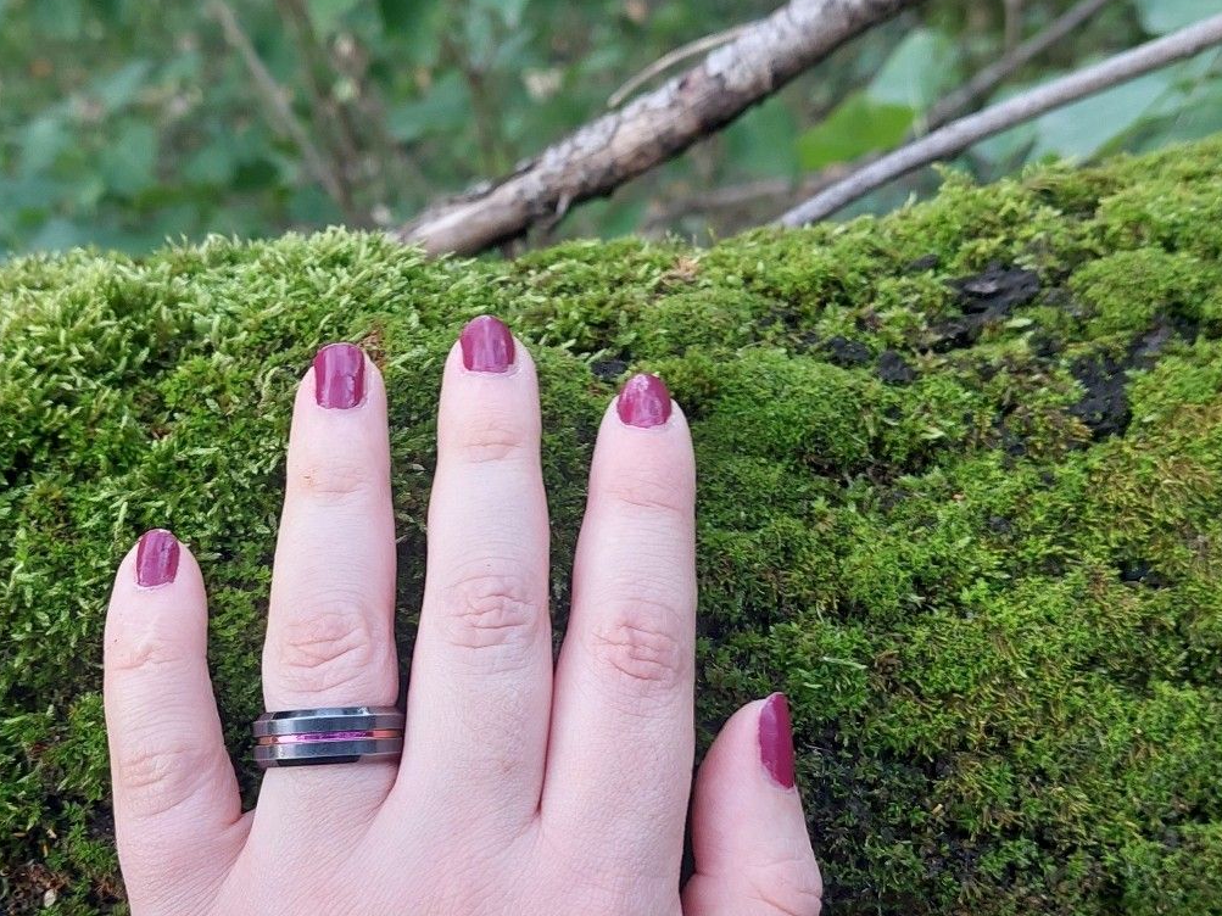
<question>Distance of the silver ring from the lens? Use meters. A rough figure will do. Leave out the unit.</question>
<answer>0.26</answer>
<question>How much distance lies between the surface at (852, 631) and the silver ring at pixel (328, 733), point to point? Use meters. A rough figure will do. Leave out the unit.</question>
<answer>0.09</answer>
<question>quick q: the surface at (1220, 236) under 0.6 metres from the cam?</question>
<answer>yes</answer>
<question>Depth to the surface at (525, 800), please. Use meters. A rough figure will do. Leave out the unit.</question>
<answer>0.27</answer>
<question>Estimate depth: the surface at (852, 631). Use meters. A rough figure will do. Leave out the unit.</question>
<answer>0.27</answer>
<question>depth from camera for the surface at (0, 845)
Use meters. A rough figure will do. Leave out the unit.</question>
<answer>0.27</answer>
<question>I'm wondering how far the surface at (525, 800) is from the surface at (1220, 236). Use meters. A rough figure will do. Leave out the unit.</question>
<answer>0.17</answer>
